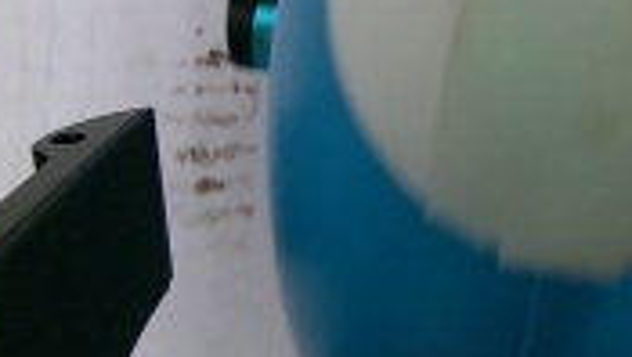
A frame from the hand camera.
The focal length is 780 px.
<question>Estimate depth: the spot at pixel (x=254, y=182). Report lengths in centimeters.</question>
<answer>Around 28.1 cm.</answer>
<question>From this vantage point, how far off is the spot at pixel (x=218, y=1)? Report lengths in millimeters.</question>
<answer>Around 287 mm.</answer>
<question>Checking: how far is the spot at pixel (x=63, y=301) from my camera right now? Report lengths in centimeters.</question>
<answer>Around 8.4 cm.</answer>
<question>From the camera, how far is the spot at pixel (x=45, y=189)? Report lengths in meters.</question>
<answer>Around 0.084 m.</answer>
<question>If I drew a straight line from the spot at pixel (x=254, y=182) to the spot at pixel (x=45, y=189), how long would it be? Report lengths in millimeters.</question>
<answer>Around 197 mm.</answer>
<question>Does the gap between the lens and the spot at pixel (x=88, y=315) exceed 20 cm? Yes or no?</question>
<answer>No.</answer>
